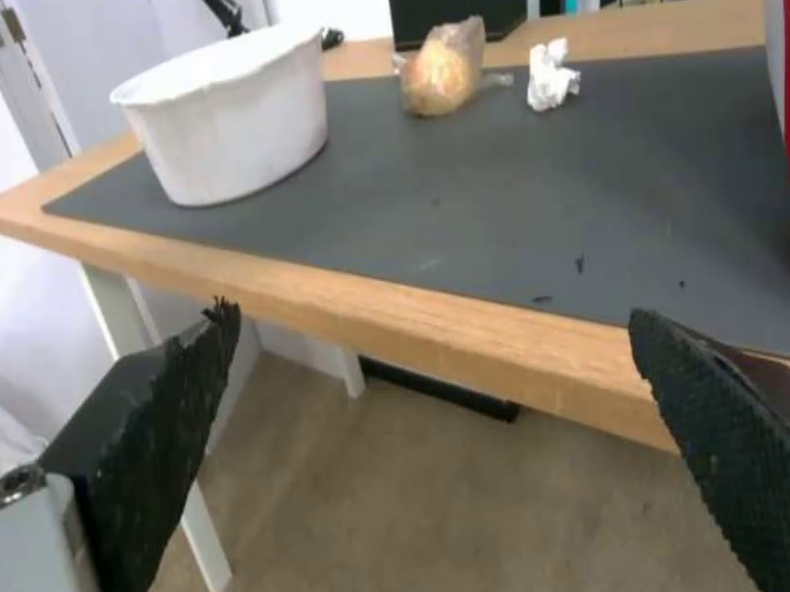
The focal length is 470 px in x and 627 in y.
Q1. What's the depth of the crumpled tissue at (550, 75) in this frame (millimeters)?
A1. I'd say 465 millimeters.

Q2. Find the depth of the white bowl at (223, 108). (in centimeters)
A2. About 42.1 centimeters.

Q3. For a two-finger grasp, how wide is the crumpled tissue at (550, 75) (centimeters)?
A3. Best guess: 5.5 centimeters.

